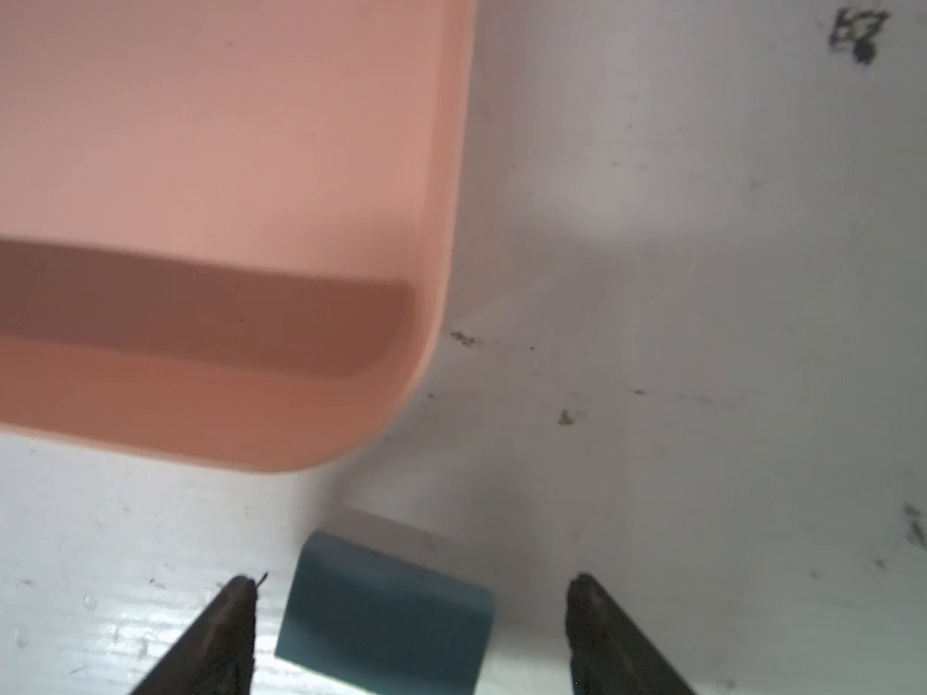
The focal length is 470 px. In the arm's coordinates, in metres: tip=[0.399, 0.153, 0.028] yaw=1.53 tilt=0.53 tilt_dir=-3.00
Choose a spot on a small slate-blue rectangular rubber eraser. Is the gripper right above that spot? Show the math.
Small slate-blue rectangular rubber eraser: at (385, 624)
Spot straight below the gripper: (418, 587)
Error right in the image ≈ -0.007 m
Error up in the image ≈ -0.007 m
Image right, in the arm's axes = (cos(yaw), sin(yaw)) = (cos(1.53), sin(1.53)) = (0.041, 0.999)
Image up, in the arm's axes = (-sin(yaw), cos(yaw)) = (-0.999, 0.041)
Move = error right * image right + error up * image up = -0.007 * (0.041, 0.999) + (-0.007) * (-0.999, 0.041) = (0.007, -0.007) m
New position = tip + move = (0.399, 0.153) + (0.007, -0.007) = (0.406, 0.146) m
Length of the move = sqrt(0.007^2 + (-0.007)^2) = 0.010 m
Lined up (within 0.02 m)? 0.010 < 0.02, so yes
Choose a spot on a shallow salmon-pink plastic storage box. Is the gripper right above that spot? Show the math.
Shallow salmon-pink plastic storage box: at (109, 147)
Spot straight below the gripper: (418, 587)
Error right in the image ≈ -0.076 m
Error up in the image ≈ 0.094 m
Image right, in the arm's axes = (cos(yaw), sin(yaw)) = (cos(1.53), sin(1.53)) = (0.041, 0.999)
Image up, in the arm's axes = (-sin(yaw), cos(yaw)) = (-0.999, 0.041)
Move = error right * image right + error up * image up = -0.076 * (0.041, 0.999) + 0.094 * (-0.999, 0.041) = (-0.097, -0.072) m
New position = tip + move = (0.399, 0.153) + (-0.097, -0.072) = (0.302, 0.081) m
Length of the move = sqrt((-0.097)^2 + (-0.072)^2) = 0.121 m
Lined up (within 0.02 m)? 0.121 >= 0.02, so no
